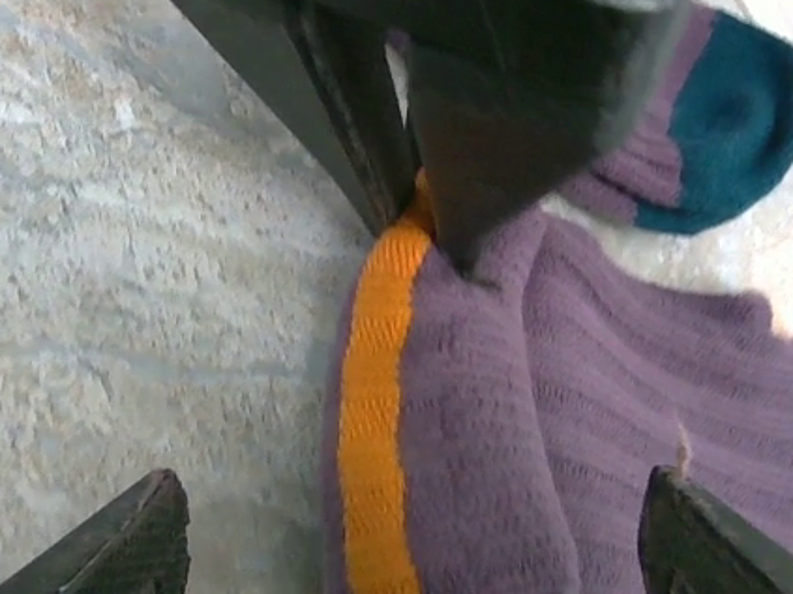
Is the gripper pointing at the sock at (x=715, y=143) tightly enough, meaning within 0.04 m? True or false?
false
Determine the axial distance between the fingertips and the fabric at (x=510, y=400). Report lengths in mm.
~23 mm
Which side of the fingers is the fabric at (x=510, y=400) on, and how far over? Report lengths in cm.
right: 1.5 cm
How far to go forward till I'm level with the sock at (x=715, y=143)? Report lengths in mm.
~98 mm
